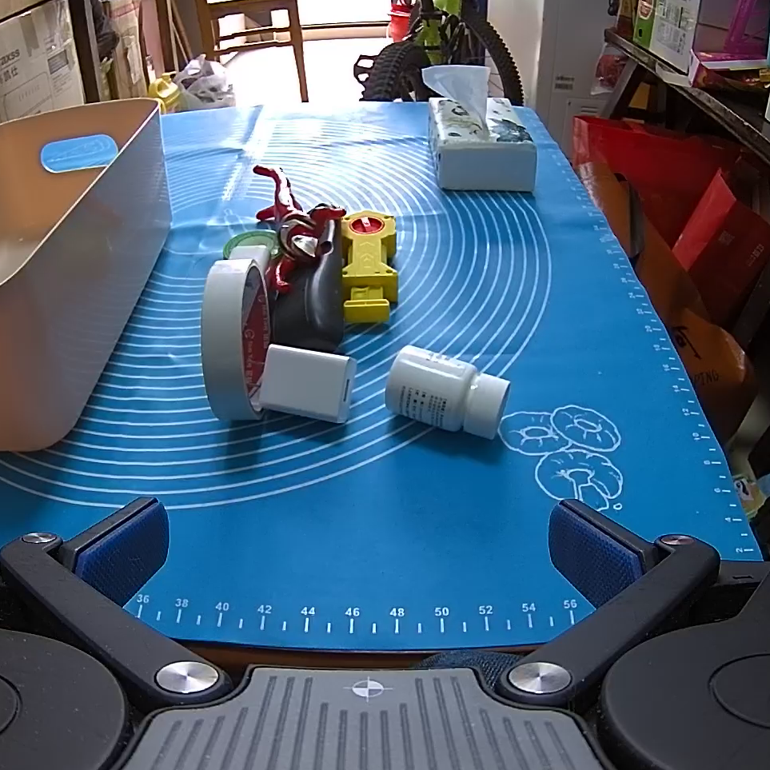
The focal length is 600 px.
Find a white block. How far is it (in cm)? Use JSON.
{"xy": [309, 383], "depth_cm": 30.9}
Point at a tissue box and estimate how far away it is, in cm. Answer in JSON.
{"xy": [482, 153], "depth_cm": 49.7}
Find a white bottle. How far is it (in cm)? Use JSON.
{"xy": [446, 392], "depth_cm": 29.8}
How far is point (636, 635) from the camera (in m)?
0.065
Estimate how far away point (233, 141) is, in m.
0.638
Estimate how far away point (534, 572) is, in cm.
25.6
